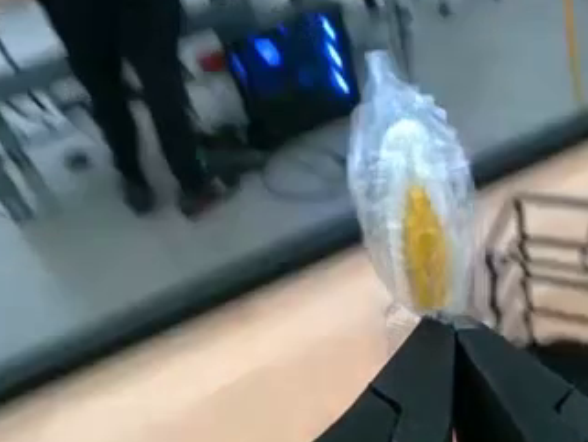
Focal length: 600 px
the point at (28,290) distance from lens: 85 in
sensor-to-point at (6,426) distance: 15 in
range to the point at (453,347): 3 in
